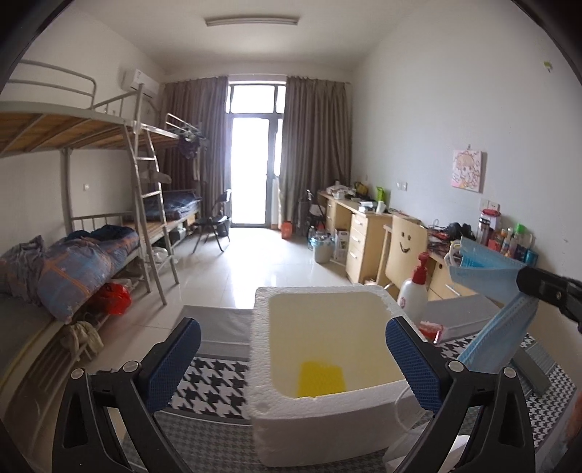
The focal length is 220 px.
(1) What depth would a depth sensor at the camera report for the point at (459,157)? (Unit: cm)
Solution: about 122 cm
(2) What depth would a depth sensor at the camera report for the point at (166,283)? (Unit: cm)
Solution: about 194 cm
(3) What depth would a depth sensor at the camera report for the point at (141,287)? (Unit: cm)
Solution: about 178 cm
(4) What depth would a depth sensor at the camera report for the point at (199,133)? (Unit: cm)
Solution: about 268 cm
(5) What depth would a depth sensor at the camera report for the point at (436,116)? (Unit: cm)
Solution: about 138 cm
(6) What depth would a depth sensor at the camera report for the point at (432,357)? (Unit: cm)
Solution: about 7 cm
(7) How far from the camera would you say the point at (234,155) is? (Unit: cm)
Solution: about 345 cm
